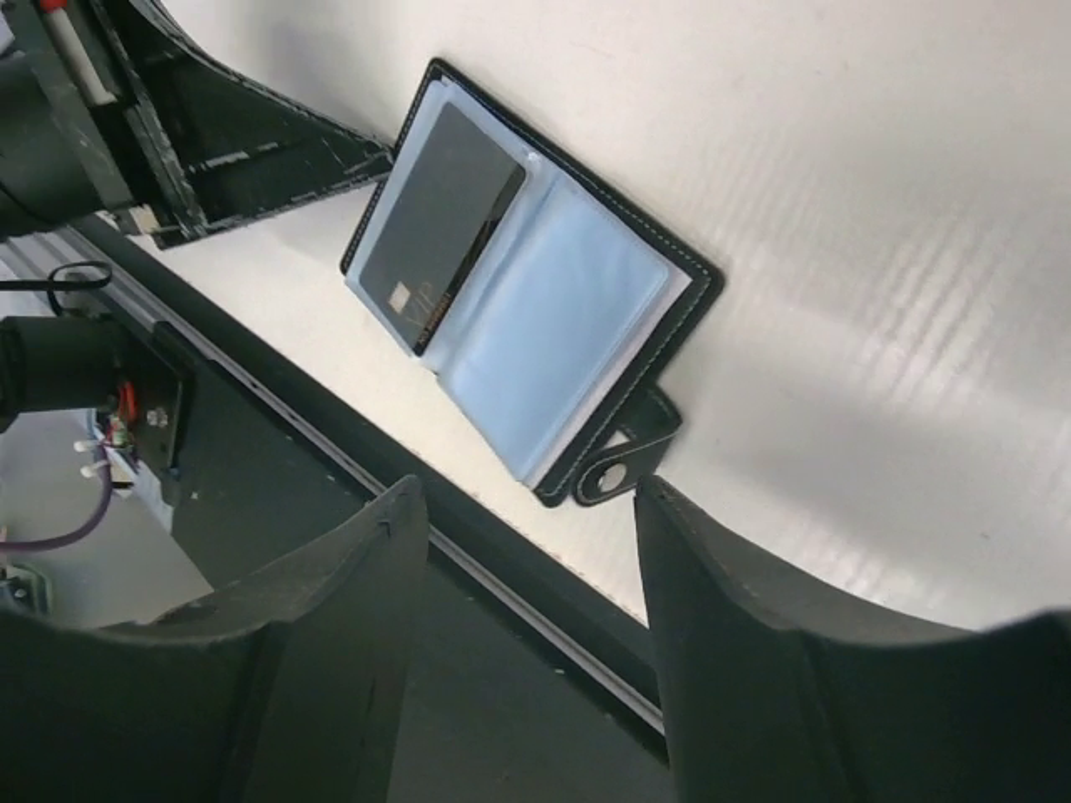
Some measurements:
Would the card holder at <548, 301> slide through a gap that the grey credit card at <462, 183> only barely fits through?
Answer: No.
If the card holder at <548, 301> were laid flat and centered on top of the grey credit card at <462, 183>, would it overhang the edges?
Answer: Yes.
